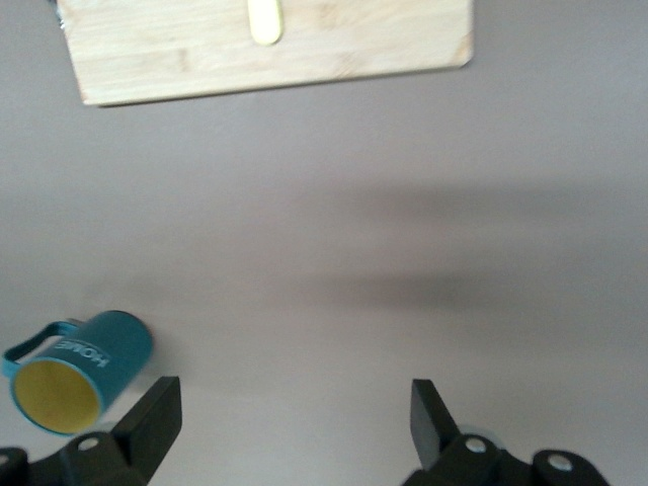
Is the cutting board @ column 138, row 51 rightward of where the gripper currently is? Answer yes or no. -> no
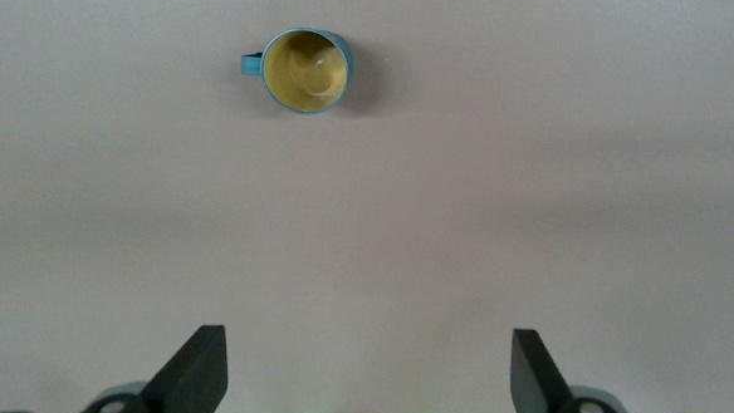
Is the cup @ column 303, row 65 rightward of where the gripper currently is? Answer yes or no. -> no
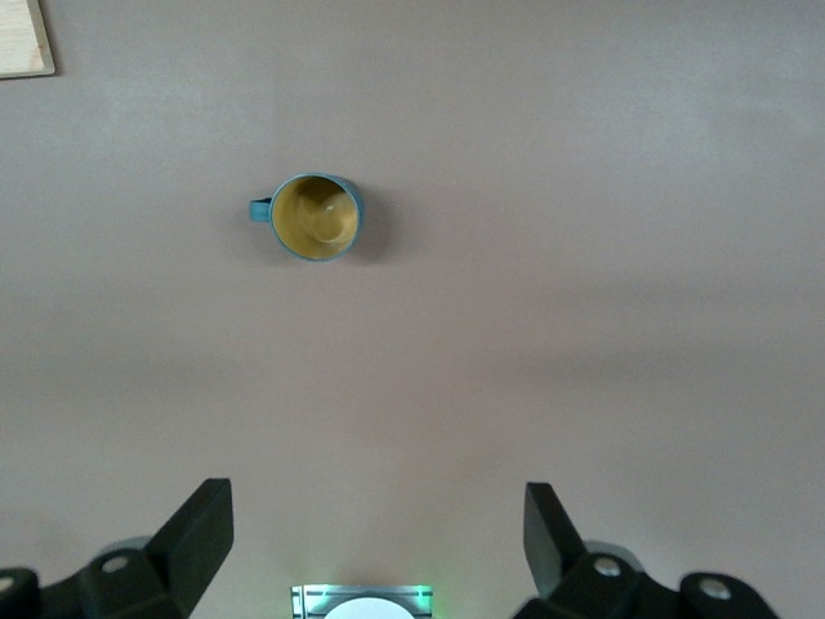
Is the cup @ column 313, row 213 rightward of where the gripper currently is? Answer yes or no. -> no
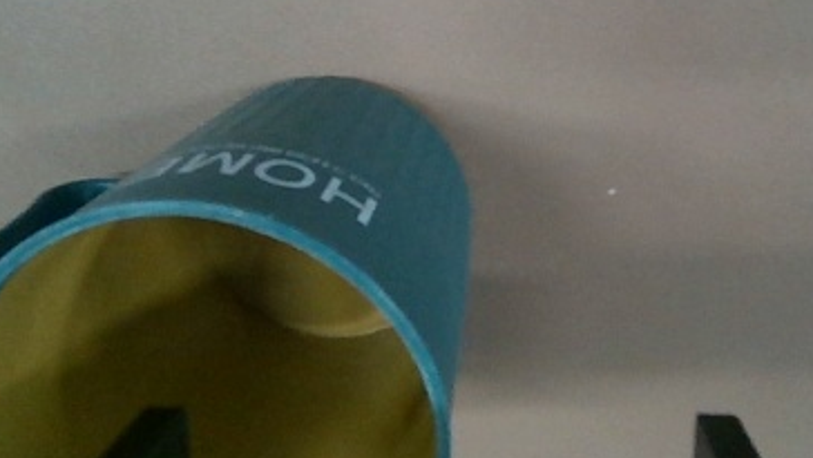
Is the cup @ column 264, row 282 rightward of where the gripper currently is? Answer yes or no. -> no
